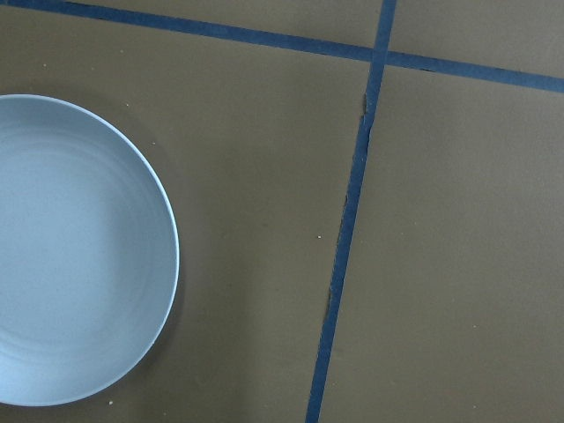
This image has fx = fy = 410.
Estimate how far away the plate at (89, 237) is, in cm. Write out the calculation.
Physical size ≈ 21.0 cm
Edge pixels: (89, 112), (89, 395)
Size in the image = 395 - 112 = 283 px
Distance from the camera = focal length × physical size / size in the image = 410 × 21.0 / 283 = 30.4 cm
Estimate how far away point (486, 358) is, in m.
0.314
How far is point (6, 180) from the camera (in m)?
0.312
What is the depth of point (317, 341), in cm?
31.8
